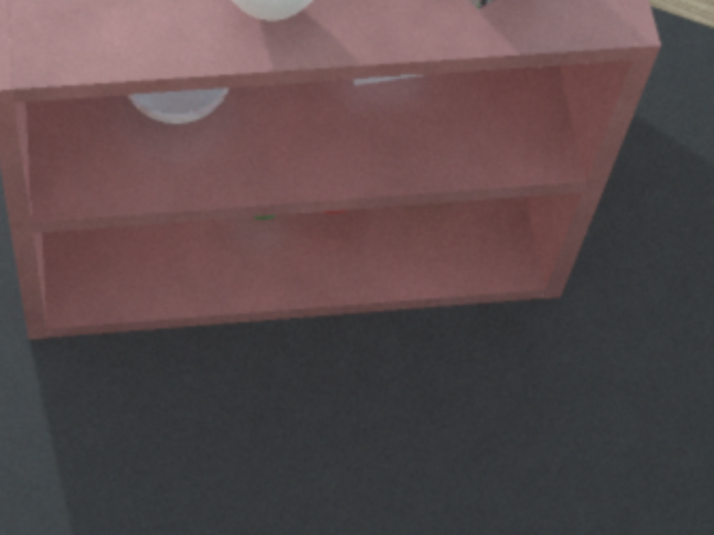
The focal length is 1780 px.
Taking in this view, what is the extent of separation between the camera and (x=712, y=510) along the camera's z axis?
1.44 meters

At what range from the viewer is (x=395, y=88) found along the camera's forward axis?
4.516 ft

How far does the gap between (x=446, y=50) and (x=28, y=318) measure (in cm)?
44.6

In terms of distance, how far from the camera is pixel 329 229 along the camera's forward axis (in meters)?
1.51

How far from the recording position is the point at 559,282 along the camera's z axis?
149.6 centimetres

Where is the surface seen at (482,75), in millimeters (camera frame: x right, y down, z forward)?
(98, -149, 1389)

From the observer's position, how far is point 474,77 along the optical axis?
1387 millimetres

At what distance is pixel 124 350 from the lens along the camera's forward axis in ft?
4.80

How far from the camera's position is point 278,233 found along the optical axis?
1.51 metres

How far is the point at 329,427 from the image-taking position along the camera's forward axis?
4.746ft

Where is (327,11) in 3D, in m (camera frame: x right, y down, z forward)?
(-0.020, -0.171, 1.189)

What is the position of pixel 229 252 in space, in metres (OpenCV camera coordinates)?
(-0.107, -0.012, 1.496)

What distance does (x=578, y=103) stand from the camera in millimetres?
1353
